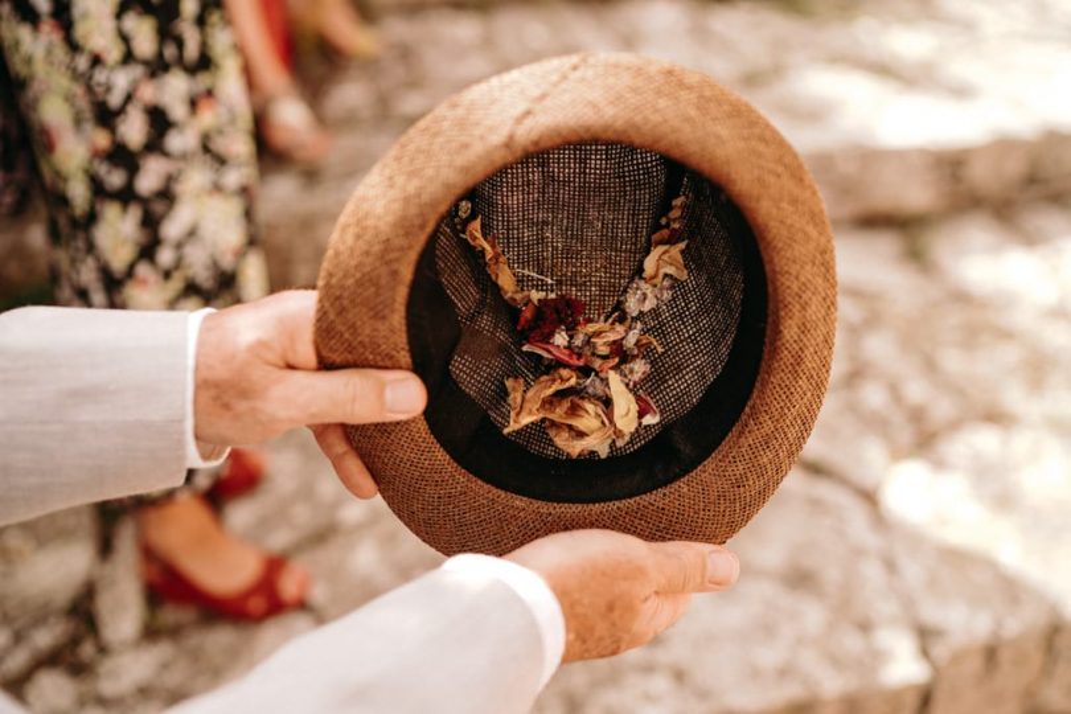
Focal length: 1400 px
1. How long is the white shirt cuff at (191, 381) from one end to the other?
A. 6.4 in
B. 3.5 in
B. 3.5 in
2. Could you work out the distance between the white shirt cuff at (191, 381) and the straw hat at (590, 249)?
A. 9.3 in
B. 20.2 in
A. 9.3 in
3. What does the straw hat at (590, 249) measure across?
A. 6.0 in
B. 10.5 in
B. 10.5 in
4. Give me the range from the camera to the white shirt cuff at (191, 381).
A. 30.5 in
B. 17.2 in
A. 30.5 in
